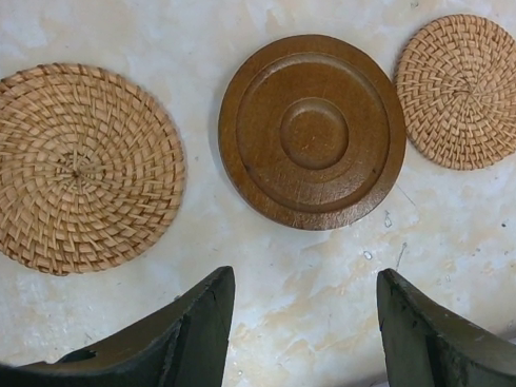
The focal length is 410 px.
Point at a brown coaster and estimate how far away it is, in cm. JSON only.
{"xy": [313, 136], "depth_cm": 23.4}
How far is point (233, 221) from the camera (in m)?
0.232
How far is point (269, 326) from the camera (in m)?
0.239
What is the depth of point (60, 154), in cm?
20.6
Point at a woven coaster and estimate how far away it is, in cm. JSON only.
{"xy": [74, 170], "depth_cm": 20.8}
